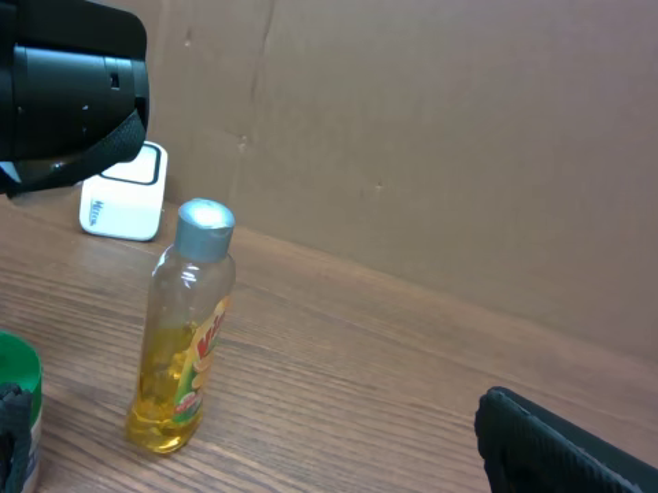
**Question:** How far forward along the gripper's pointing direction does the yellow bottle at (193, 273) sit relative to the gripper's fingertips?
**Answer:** 0.140 m

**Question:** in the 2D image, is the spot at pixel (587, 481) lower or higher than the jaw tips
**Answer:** Lower

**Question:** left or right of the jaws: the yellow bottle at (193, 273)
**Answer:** Left

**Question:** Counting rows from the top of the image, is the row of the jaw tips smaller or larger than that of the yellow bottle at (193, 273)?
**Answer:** Larger

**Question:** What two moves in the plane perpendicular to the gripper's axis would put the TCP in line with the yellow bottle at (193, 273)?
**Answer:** Left by 0.039 m, down by 0.043 m

